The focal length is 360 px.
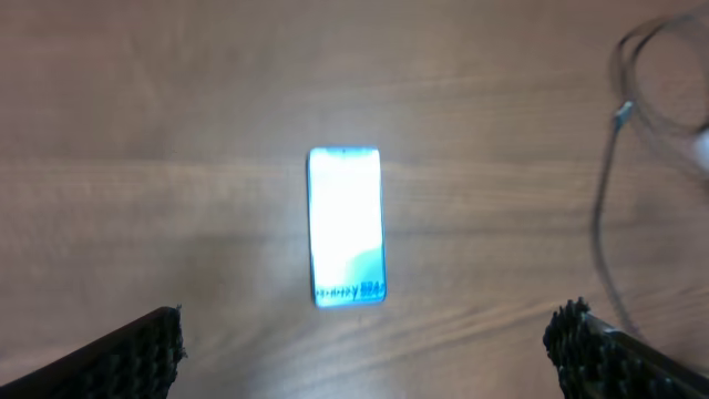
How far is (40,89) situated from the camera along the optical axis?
32.8 cm

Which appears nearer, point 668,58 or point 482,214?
point 482,214

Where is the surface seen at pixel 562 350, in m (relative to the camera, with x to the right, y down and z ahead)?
(0.051, 0.037, 0.088)

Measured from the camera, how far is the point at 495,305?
0.409 meters

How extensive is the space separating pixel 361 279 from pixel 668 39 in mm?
571

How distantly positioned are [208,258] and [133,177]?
10.4 centimetres

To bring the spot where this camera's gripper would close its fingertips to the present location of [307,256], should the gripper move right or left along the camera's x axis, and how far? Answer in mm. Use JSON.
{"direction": "left", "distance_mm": 48}

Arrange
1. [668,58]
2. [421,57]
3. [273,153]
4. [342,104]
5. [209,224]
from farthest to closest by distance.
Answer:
[668,58] > [421,57] > [342,104] > [273,153] > [209,224]

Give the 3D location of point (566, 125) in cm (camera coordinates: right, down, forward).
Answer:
(27.2, -9.6, 46.1)

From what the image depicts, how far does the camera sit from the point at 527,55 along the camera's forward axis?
45.9cm

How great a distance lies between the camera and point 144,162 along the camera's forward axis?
0.341m

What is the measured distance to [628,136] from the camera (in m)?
0.483

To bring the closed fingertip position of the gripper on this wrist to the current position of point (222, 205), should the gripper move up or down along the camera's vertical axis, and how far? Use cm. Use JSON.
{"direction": "up", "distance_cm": 2.8}

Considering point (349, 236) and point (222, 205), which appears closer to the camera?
point (222, 205)

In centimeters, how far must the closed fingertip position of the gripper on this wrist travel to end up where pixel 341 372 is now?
30.0

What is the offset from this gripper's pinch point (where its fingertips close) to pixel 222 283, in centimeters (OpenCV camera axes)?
(-12.7, 4.6, 24.9)

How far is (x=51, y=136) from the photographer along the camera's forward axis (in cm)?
32.5

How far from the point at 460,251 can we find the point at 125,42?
0.408 metres

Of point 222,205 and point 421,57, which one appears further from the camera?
point 421,57

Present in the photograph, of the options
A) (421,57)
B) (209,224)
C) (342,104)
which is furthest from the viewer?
(421,57)

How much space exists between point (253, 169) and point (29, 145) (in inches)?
7.70

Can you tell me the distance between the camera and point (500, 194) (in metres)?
0.427

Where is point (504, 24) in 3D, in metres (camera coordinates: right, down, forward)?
(0.190, -0.224, 0.456)

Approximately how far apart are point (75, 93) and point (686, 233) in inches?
29.38

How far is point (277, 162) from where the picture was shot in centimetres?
37.1

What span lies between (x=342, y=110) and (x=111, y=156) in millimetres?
230

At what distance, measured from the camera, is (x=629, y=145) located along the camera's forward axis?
48.2 cm
